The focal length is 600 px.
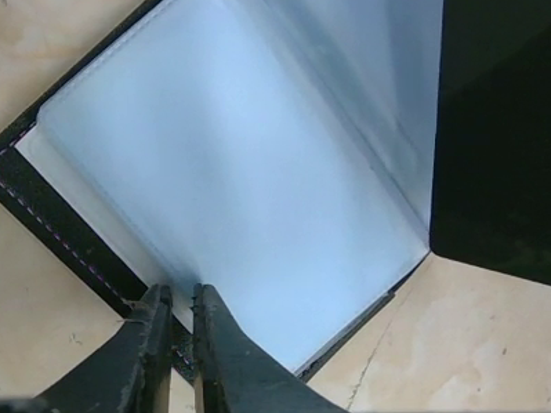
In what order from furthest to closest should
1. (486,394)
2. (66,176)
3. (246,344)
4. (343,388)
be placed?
(486,394) > (343,388) > (66,176) > (246,344)

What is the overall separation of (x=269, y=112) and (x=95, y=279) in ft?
0.193

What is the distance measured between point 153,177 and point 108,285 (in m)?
0.029

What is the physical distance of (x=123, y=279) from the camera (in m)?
0.141

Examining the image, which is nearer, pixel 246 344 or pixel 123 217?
pixel 246 344

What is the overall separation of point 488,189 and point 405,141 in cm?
2.9

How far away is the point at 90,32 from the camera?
138 mm

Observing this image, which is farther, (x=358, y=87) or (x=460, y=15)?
(x=358, y=87)

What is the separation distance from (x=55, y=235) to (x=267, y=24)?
0.232 ft

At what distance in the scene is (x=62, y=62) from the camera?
0.446 feet

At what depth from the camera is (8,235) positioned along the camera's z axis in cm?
13.4

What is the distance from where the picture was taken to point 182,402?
0.157m

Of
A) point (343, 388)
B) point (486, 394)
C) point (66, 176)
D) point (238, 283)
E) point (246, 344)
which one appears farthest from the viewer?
point (486, 394)

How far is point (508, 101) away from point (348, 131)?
0.038 metres

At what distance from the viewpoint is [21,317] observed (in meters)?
0.137

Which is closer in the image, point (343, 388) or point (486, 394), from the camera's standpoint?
point (343, 388)

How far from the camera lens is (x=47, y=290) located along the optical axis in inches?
5.49

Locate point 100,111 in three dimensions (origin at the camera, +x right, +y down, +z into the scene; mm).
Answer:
(-40, -22, 131)

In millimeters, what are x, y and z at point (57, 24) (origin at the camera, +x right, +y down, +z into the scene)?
(-51, -43, 135)

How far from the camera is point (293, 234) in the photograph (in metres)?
0.157

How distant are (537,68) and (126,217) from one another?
0.093 metres

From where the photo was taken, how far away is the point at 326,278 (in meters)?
0.163

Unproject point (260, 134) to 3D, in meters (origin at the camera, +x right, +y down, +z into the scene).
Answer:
(-0.004, -0.018, 0.148)
